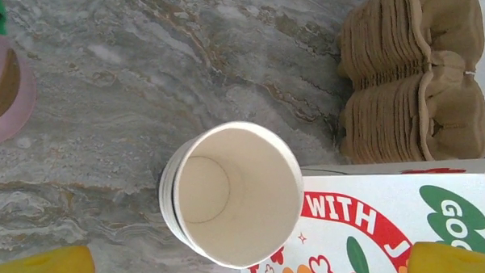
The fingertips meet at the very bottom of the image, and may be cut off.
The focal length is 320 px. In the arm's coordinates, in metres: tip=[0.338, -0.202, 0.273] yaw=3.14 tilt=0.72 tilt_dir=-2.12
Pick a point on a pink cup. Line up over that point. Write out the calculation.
Pink cup: pixel (2, 86)
Spot straight below the gripper: (176, 227)
Error right in the picture ≈ -0.105 m
Error up in the picture ≈ 0.089 m
Picture right, in the arm's axes = (cos(yaw), sin(yaw)) = (cos(3.14), sin(3.14)) = (-1.000, 0.002)
Picture up, in the arm's axes = (-sin(yaw), cos(yaw)) = (-0.002, -1.000)
Move = error right · picture right + error up · picture up = -0.105 · (-1.000, 0.002) + 0.089 · (-0.002, -1.000) = (0.105, -0.089) m
New position = tip + move = (0.338, -0.202) + (0.105, -0.089) = (0.443, -0.291) m
Length of the move = √(0.105² + (-0.089)²) = 0.138 m
Lined up before moving (within 0.02 m)? 0.138 ≥ 0.02, so no
